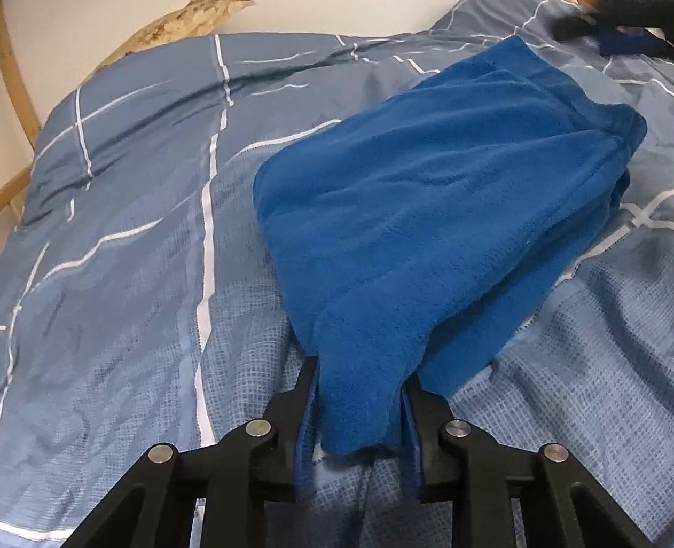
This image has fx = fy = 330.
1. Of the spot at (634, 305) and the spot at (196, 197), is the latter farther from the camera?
yes
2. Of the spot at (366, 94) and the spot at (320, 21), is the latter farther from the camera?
yes
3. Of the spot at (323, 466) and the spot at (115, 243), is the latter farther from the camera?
yes
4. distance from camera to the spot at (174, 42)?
about 522 mm
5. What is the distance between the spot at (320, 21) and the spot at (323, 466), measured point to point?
about 1117 mm
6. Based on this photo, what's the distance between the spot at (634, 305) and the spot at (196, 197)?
about 326 mm
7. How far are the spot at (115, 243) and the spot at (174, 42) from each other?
about 551 mm
